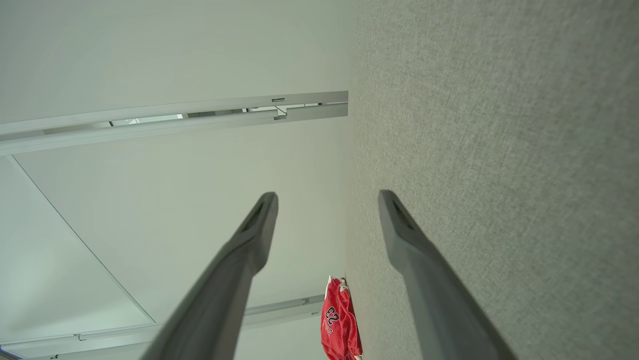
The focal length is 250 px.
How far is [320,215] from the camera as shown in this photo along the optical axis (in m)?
0.967

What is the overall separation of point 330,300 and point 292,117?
513 millimetres

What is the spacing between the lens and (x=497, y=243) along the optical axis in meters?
0.138

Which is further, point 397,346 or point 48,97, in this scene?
point 48,97

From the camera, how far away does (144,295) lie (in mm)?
1081

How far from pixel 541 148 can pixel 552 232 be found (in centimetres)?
3.8

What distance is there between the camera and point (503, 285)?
13.7cm

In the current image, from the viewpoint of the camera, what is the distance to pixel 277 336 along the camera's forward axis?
110.8 centimetres

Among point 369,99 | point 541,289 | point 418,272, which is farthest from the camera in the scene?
point 369,99

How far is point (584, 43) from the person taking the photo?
8.5 cm

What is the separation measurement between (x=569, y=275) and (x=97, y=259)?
1.273 m

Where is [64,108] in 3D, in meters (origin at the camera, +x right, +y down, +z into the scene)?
(-0.674, -0.187, 0.619)

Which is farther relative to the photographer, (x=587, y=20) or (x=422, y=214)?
(x=422, y=214)

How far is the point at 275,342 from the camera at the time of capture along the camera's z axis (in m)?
1.112

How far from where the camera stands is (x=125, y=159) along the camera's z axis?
2.370ft

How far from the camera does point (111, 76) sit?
1.968ft

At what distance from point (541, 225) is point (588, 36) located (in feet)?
0.258

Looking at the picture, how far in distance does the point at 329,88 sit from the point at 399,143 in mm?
519

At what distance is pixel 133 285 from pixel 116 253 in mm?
212

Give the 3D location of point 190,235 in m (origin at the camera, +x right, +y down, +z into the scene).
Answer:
(-0.485, 0.213, 0.925)

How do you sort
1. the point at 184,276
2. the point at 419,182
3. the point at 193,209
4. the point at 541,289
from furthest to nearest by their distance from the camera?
the point at 184,276 > the point at 193,209 > the point at 419,182 > the point at 541,289

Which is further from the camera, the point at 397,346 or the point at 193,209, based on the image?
the point at 193,209

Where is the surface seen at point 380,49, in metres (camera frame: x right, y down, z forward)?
(0.062, -0.133, 0.253)
